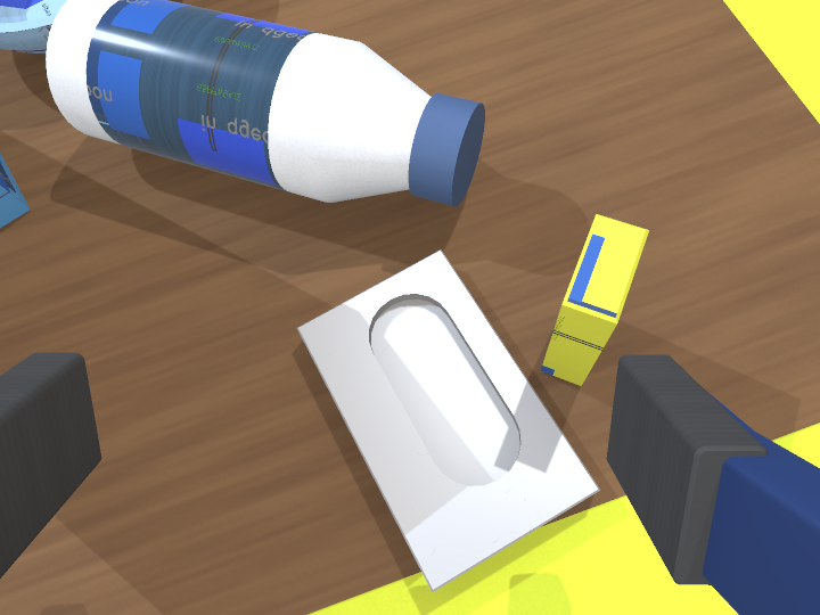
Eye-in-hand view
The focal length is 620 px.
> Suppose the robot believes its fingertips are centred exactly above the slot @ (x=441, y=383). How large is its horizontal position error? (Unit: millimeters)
roughly 23 millimetres
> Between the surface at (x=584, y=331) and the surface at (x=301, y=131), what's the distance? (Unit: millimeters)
roughly 92 millimetres
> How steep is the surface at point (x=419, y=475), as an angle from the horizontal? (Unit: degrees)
roughly 0°
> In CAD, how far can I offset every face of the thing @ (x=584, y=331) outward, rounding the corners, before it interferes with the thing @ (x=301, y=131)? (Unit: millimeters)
roughly 40 millimetres
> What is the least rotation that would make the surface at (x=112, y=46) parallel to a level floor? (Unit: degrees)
roughly 20°
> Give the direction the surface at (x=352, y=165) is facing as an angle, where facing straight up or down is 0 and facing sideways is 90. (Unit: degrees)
roughly 68°
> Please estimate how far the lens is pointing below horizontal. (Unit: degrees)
roughly 67°
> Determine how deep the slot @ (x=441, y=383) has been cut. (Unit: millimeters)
roughly 4 millimetres
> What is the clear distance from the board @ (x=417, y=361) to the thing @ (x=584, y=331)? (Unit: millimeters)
roughly 6 millimetres
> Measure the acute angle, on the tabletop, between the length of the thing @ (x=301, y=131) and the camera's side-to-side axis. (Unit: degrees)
roughly 21°
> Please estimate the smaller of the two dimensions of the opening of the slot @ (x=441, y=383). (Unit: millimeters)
roughly 24 millimetres
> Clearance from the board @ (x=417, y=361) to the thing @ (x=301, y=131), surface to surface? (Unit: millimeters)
roughly 13 millimetres
